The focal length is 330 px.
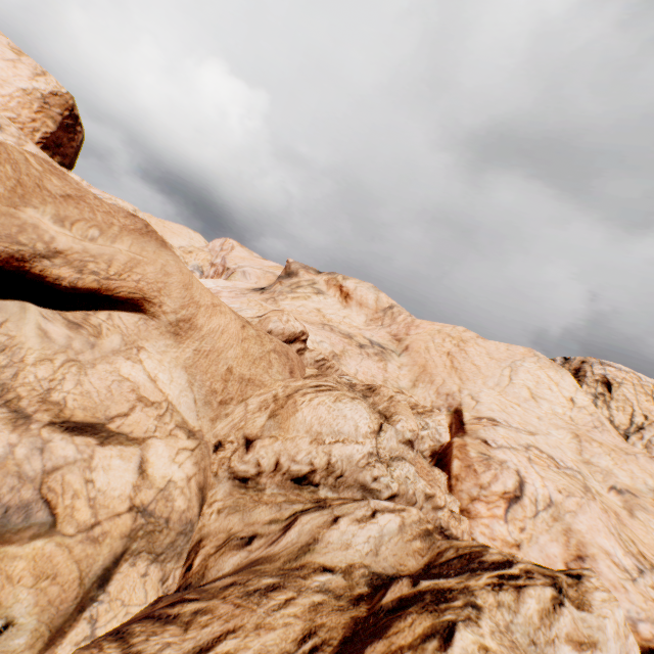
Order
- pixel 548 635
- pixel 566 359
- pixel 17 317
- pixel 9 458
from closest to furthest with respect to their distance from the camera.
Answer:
pixel 548 635, pixel 9 458, pixel 17 317, pixel 566 359

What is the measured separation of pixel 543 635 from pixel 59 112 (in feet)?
277

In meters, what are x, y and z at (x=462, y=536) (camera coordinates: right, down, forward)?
(4.40, 6.82, 10.62)

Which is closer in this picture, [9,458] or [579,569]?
[579,569]

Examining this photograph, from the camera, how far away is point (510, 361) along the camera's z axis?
21.9 meters

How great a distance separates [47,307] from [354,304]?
25.9 metres

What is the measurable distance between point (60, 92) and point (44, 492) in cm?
7935

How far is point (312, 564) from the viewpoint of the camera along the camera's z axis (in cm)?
598

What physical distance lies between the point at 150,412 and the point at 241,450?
9.21ft

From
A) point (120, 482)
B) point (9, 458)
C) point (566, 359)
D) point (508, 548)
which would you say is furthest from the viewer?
point (566, 359)

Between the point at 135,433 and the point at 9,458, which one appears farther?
the point at 135,433

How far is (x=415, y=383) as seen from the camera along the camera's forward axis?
22.4 metres

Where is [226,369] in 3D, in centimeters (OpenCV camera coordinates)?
(-350, 147, 1137)

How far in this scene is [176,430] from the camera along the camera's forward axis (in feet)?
30.9

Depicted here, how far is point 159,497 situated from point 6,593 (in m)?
2.83

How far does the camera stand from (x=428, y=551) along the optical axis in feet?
21.4

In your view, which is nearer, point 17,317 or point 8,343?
point 8,343

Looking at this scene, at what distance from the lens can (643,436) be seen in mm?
55031

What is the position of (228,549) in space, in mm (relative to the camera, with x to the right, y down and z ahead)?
(-2258, 5090, 7488)

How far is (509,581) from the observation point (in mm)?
4406

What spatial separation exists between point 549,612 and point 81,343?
1075 centimetres

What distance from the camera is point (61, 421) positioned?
7184 millimetres

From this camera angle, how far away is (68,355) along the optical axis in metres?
8.38
